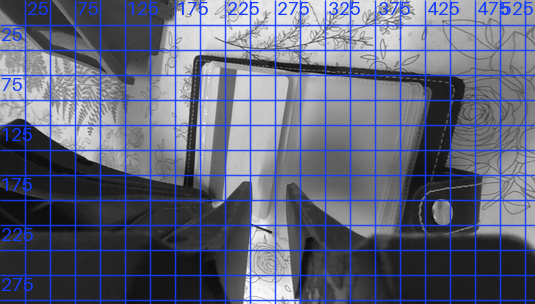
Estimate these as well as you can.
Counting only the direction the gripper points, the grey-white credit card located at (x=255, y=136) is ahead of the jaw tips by three centimetres.
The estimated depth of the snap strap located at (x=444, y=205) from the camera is ten centimetres.
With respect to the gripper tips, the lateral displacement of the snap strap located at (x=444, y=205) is seven centimetres right.
